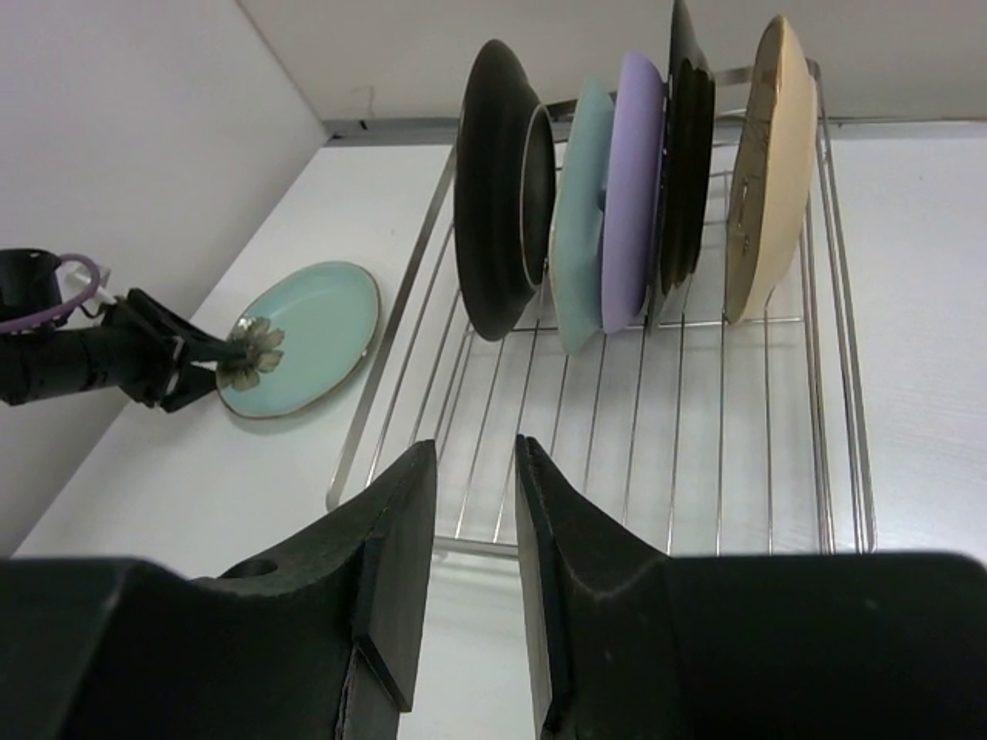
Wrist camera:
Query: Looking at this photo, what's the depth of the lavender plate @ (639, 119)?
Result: About 14.2 inches from the camera.
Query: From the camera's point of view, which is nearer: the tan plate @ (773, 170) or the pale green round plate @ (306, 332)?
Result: The closer one is the tan plate.
